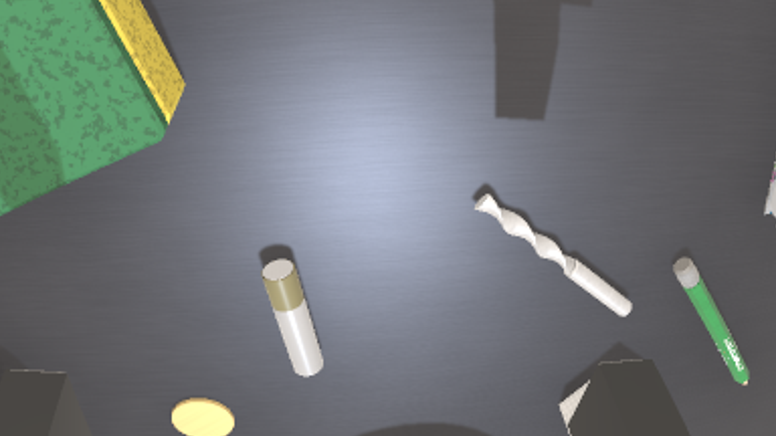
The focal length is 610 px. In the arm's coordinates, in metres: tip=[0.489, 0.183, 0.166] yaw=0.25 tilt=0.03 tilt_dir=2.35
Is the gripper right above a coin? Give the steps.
Coin: at (203, 418)
Going straight down, the gripper lands at: (325, 210)
Gap right in the picture: about -0.044 m
Gap up in the picture: about -0.097 m
Picture right, in the arm's axes = (cos(yaw), sin(yaw)) = (cos(0.25), sin(0.25)) = (0.969, 0.247)
Picture up, in the arm's axes = (-sin(yaw), cos(yaw)) = (-0.247, 0.969)
Move = gap right * picture right + gap up * picture up = -0.044 * (0.969, 0.247) + (-0.097) * (-0.247, 0.969) = (-0.019, -0.105) m
Goal = tip + move = (0.489, 0.183) + (-0.019, -0.105) = (0.470, 0.078) m
Distance to move = sqrt((-0.019)^2 + (-0.105)^2) = 0.107 m
Lined up (within 0.02 m)? 0.107 >= 0.02, so no
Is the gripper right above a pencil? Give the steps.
Pencil: at (712, 317)
Going straight down, the gripper lands at: (325, 210)
Gap right in the picture: about 0.153 m
Gap up in the picture: about -0.042 m
Picture right, in the arm's axes = (cos(yaw), sin(yaw)) = (cos(0.25), sin(0.25)) = (0.969, 0.247)
Picture up, in the arm's axes = (-sin(yaw), cos(yaw)) = (-0.247, 0.969)
Move = gap right * picture right + gap up * picture up = 0.153 * (0.969, 0.247) + (-0.042) * (-0.247, 0.969) = (0.159, -0.003) m
Goal = tip + move = (0.489, 0.183) + (0.159, -0.003) = (0.648, 0.180) m
Distance to move = sqrt(0.159^2 + (-0.003)^2) = 0.159 m
Lined up (within 0.02 m)? 0.159 >= 0.02, so no
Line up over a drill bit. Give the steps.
Drill bit: at (556, 255)
Going straight down, the gripper lands at: (325, 210)
Gap right in the picture: about 0.074 m
Gap up in the picture: about -0.013 m
Picture right, in the arm's axes = (cos(yaw), sin(yaw)) = (cos(0.25), sin(0.25)) = (0.969, 0.247)
Picture up, in the arm's axes = (-sin(yaw), cos(yaw)) = (-0.247, 0.969)
Move = gap right * picture right + gap up * picture up = 0.074 * (0.969, 0.247) + (-0.013) * (-0.247, 0.969) = (0.075, 0.006) m
Goal = tip + move = (0.489, 0.183) + (0.075, 0.006) = (0.564, 0.189) m
Distance to move = sqrt(0.075^2 + 0.006^2) = 0.075 m
Lined up to begin with (within 0.02 m)? 0.075 >= 0.02, so no
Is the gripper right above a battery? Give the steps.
Battery: at (292, 315)
Going straight down, the gripper lands at: (325, 210)
Gap right in the picture: about -0.009 m
Gap up in the picture: about -0.032 m
Picture right, in the arm's axes = (cos(yaw), sin(yaw)) = (cos(0.25), sin(0.25)) = (0.969, 0.247)
Picture up, in the arm's axes = (-sin(yaw), cos(yaw)) = (-0.247, 0.969)
Move = gap right * picture right + gap up * picture up = -0.009 * (0.969, 0.247) + (-0.032) * (-0.247, 0.969) = (-0.001, -0.033) m
Goal = tip + move = (0.489, 0.183) + (-0.001, -0.033) = (0.488, 0.150) m
Distance to move = sqrt((-0.001)^2 + (-0.033)^2) = 0.033 m
Lined up (within 0.02 m)? 0.033 >= 0.02, so no
